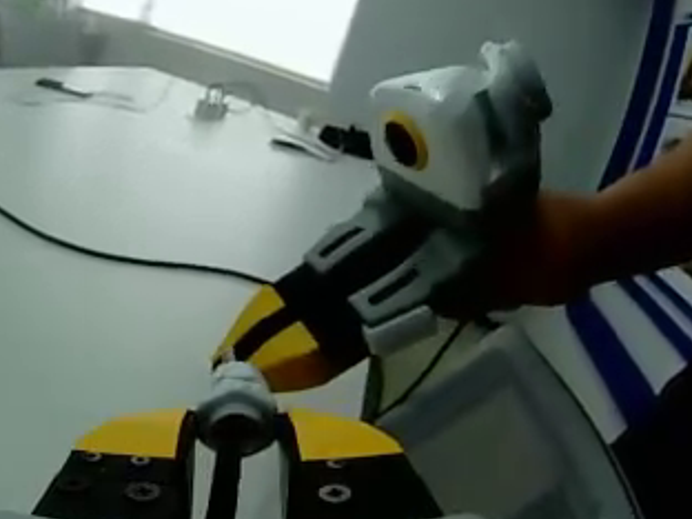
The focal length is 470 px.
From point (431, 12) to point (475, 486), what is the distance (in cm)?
249.4

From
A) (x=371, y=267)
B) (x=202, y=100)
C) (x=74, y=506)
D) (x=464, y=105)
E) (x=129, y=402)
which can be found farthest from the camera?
(x=202, y=100)

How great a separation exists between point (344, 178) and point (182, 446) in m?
1.286

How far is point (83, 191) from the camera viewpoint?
60.8cm

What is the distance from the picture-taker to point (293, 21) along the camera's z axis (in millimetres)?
2448

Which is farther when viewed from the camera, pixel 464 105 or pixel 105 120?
pixel 105 120

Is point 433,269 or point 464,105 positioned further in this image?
point 433,269

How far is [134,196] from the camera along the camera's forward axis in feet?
2.211

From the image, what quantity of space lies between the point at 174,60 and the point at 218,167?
202.7cm

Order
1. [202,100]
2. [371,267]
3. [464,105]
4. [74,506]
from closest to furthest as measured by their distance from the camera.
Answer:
[74,506] → [464,105] → [371,267] → [202,100]

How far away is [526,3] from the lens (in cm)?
218.2

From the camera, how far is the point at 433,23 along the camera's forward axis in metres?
2.301

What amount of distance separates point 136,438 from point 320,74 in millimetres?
2683

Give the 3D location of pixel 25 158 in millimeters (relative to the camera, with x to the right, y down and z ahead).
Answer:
(-512, -156, 617)

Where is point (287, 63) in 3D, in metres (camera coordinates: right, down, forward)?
(-0.311, -1.132, 2.540)

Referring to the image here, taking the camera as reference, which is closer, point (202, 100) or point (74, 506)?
point (74, 506)

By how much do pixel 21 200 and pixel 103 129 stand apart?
1.517 ft

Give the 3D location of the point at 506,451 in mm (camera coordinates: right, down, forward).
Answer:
(124, 141, 313)

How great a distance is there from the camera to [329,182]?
47.86 inches

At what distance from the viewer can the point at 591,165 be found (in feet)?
7.847

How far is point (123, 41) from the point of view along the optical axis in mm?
2537

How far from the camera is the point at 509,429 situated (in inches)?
12.78

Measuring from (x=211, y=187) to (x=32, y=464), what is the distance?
669 mm
